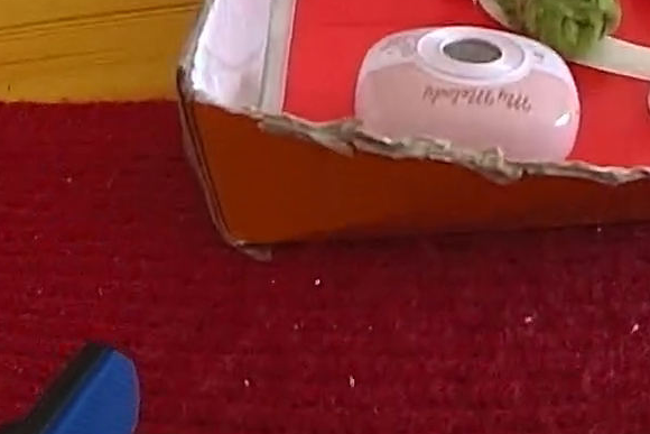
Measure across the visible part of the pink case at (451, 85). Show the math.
Actual span ≈ 4.9 cm
Opposite edges: (360, 69), (579, 109)
Span in pixels = sqrt((579 - 360)^2 + (109 - 69)^2) = 223 px
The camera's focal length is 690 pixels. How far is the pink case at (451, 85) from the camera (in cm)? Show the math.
Depth = focal length * actual span / span in pixels = 690 * 4.9 / 223 = 15.2 cm
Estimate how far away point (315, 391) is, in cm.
13.0
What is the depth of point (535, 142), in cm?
14.1
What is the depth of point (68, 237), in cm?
15.6
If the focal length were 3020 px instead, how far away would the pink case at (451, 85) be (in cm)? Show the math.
Depth = focal length * actual span / span in pixels = 3020 * 4.9 / 223 = 66.4 cm
